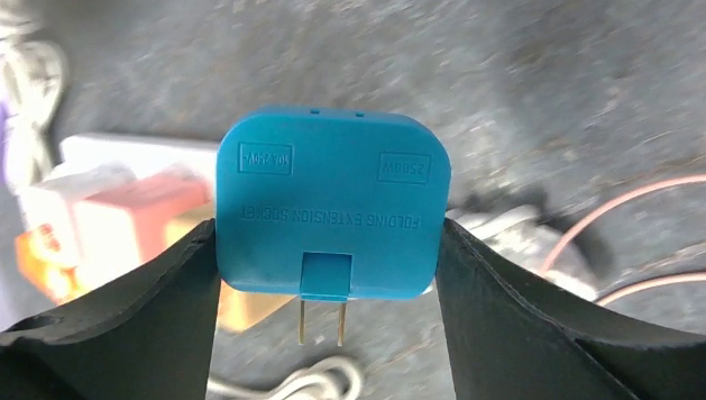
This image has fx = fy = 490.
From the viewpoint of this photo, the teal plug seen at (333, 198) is 13 cm away.
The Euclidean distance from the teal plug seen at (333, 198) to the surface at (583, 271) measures 14 cm.
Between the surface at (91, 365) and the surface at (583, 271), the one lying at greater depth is the surface at (583, 271).
